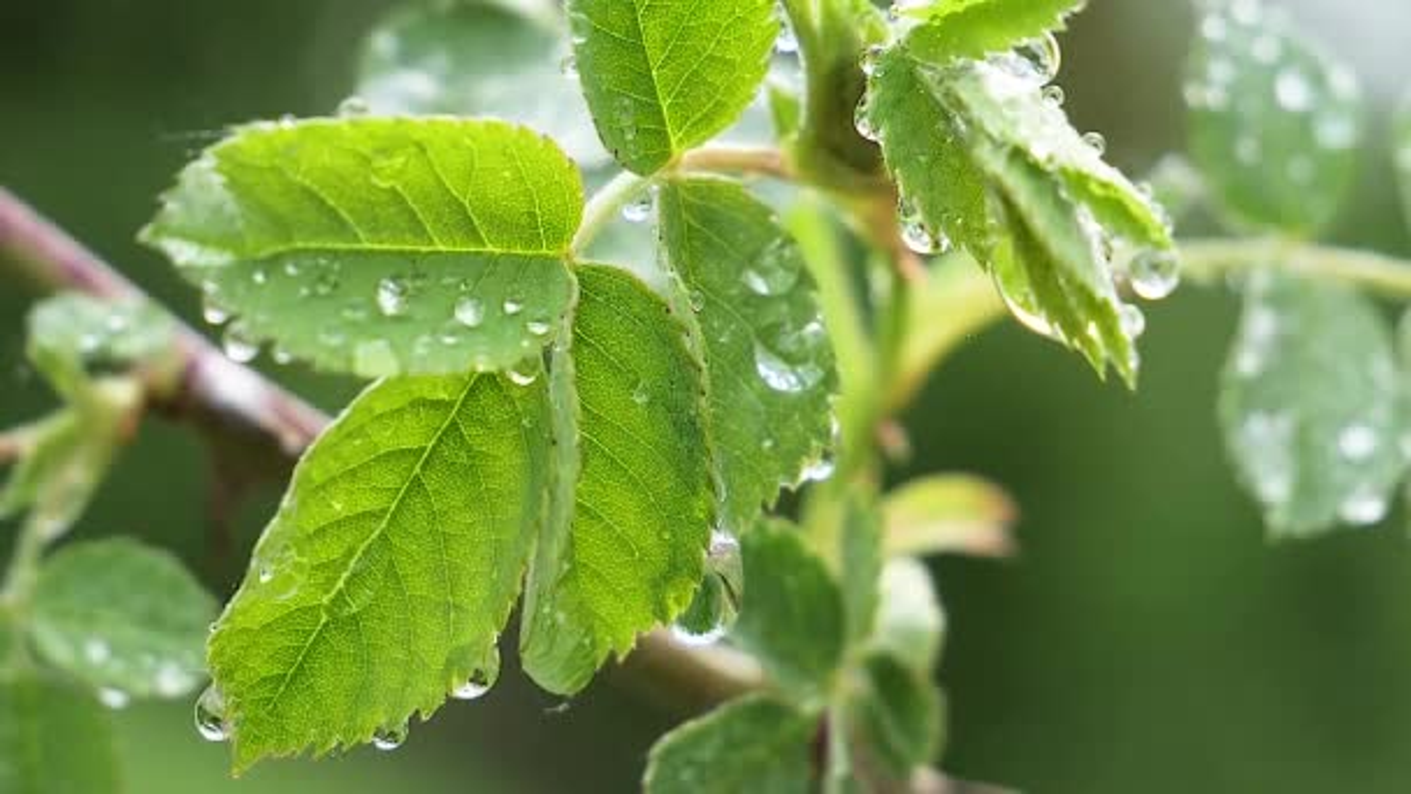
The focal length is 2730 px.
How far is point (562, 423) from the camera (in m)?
0.157
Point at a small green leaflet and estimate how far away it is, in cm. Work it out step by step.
Location: (379, 240)
Opposite edges: (147, 231), (565, 249)
Span in pixels = √((565 − 147)² + (249 − 231)²) = 418 px
True span ≈ 2.4 cm
Distance from the camera = focal length × true span / span in pixels = 2730 × 2.4 / 418 = 15.7 cm
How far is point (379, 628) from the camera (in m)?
0.159
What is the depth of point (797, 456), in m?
0.167
